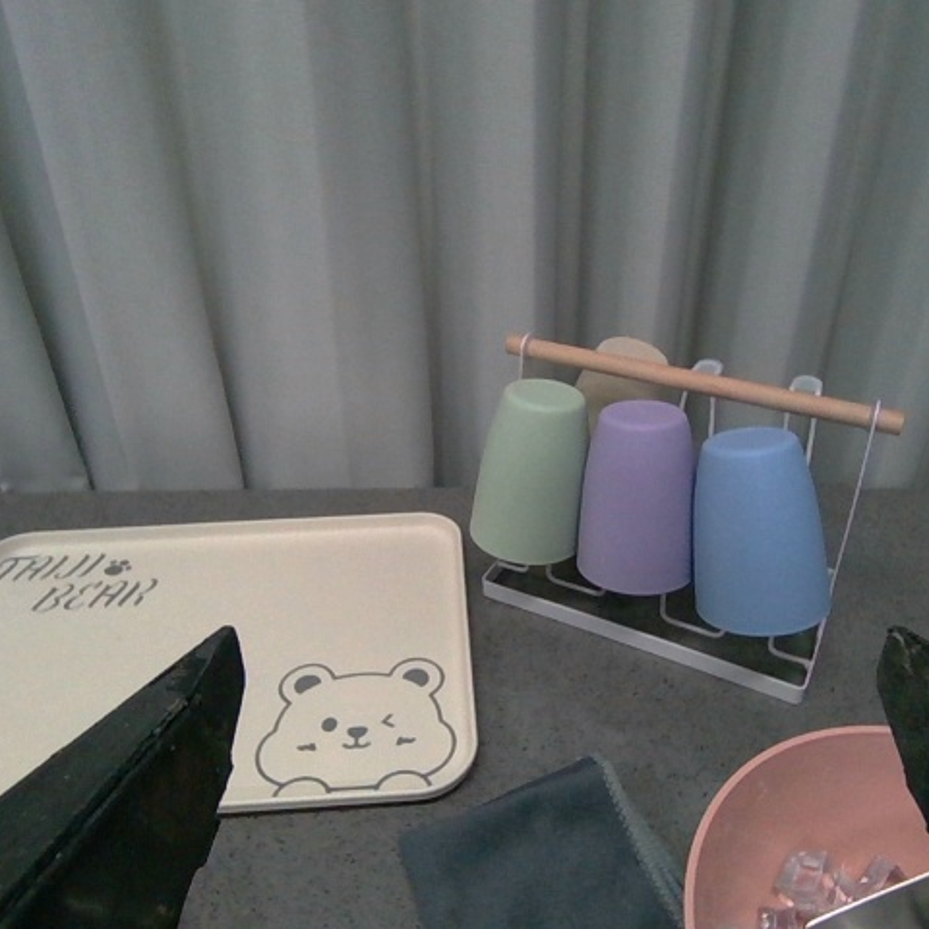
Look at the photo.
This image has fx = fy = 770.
- If arms enter from the left and right edges of the photo and the nearer arm always does the grasp, should the right arm take the cup rack at [664, 628]?
- Yes
- Which way, right or left, should the purple cup at [633, 542] be pushed, as seen from the camera, to bring it to the middle of the picture?
- Left
- A guess about which side of the green cup at [527, 498] the blue cup at [759, 542] is on turned out correct. Which side was guessed, left or right?
- Right
- If the blue cup at [759, 542] shifted slightly right in the frame, would the horizontal distance between the blue cup at [759, 542] and the green cup at [527, 498] shrink?
- No
